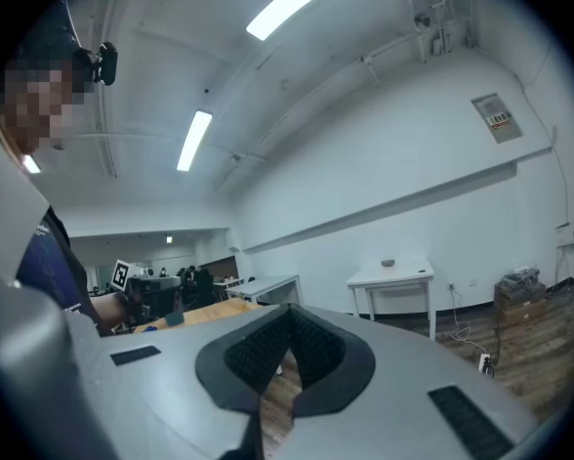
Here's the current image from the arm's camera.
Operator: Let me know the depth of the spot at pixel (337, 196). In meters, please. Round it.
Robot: 2.1 meters
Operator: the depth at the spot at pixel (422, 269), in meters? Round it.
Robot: 1.1 meters
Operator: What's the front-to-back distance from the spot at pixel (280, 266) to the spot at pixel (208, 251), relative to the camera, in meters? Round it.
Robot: 3.2 meters
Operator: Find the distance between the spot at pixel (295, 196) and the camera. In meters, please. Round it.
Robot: 2.6 meters
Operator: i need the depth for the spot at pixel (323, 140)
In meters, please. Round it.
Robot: 2.1 meters
